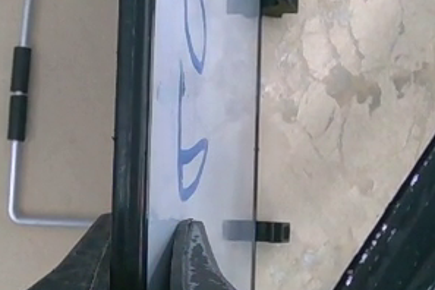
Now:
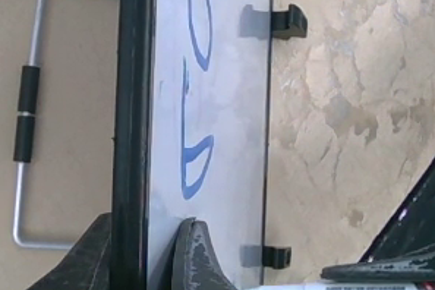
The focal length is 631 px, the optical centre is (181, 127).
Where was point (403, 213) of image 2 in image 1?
[415, 178]
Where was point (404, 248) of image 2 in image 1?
[418, 214]
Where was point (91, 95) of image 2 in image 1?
[88, 84]
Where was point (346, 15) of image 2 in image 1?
out of view
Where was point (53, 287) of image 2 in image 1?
on the gripper
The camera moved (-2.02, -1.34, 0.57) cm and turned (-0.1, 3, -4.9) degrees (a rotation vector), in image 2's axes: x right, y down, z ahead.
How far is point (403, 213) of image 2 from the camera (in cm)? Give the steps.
Match in image 1: (415, 178)
Lens distortion: small
Without the rotation = (415, 178) rotated by (0.1, -3, 4.9) degrees = (373, 194)
Disparity in x = 373 - 403 = -30 px
Pixels from centre = 373 - 181 = 192 px
Depth = (focal length * move right - pixels from centre * move ahead) / disparity = (631 * (-2.02) - 192 * 0.57) / (-30) = (-1274.62 - 109.44) / (-30) = -1384.06 / (-30) = 46.1 cm
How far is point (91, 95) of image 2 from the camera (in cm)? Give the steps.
Match in image 1: (88, 84)
Lens distortion: small
Without the rotation = (88, 84) rotated by (0.1, -3, 4.9) degrees = (58, 73)
Disparity in x = 58 - 91 = -33 px
Pixels from centre = 58 - 181 = -123 px
Depth = (focal length * move right - pixels from centre * move ahead) / disparity = (631 * (-2.02) - (-123) * 0.57) / (-33) = (-1274.62 - (-70.11)) / (-33) = -1204.51 / (-33) = 36.5 cm
